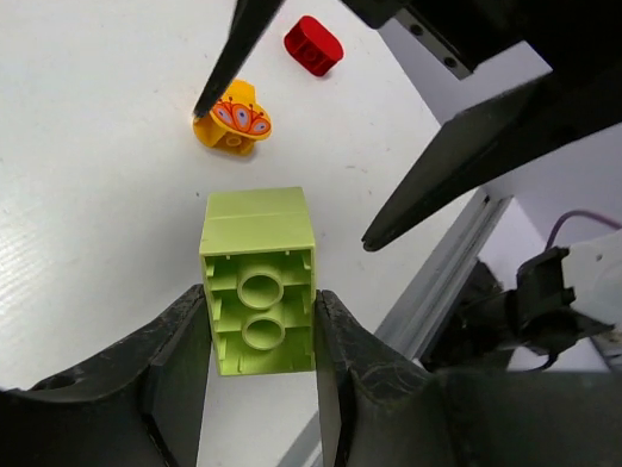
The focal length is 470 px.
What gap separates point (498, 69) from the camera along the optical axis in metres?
0.667

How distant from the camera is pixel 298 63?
0.535 m

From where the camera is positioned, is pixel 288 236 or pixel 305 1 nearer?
pixel 288 236

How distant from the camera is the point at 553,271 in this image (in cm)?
45.4

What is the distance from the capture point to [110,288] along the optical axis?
313 millimetres

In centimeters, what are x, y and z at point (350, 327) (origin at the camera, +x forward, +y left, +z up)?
(10.7, -0.9, -2.1)

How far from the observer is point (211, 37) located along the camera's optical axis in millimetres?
461

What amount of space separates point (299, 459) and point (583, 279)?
0.290 metres

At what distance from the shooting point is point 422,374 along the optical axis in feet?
0.267

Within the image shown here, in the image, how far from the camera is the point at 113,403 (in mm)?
60

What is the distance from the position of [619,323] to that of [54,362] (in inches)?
18.17

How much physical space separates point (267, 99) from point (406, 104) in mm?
252

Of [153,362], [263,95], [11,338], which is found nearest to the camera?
[153,362]

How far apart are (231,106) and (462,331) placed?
350 mm

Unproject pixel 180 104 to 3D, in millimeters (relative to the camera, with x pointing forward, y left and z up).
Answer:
(408, 115, 114)

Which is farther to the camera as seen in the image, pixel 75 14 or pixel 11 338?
pixel 75 14

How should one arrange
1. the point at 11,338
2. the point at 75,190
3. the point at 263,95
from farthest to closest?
the point at 263,95, the point at 75,190, the point at 11,338

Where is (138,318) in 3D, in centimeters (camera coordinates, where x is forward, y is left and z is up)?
(31.8, 12.0, -6.0)

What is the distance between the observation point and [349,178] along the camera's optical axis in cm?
52.1

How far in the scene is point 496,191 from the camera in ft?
2.501

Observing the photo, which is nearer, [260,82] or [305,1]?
[260,82]

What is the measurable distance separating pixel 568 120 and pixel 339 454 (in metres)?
0.127

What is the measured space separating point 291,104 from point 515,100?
1.176 ft
